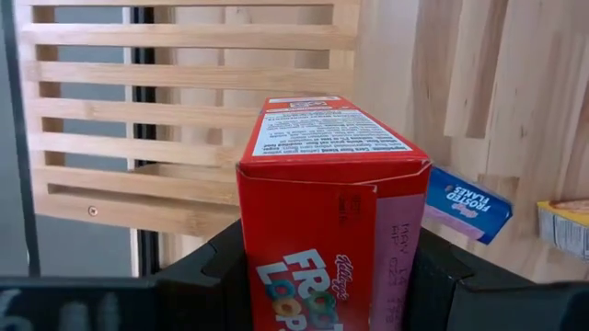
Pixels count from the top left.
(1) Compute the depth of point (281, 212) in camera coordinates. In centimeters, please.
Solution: 6.6
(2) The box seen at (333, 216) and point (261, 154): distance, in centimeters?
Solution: 2.2
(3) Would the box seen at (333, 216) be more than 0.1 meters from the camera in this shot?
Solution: No
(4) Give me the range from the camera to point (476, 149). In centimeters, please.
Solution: 33.7
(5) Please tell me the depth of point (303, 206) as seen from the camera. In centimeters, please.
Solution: 6.5
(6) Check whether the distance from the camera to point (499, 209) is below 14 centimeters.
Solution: No
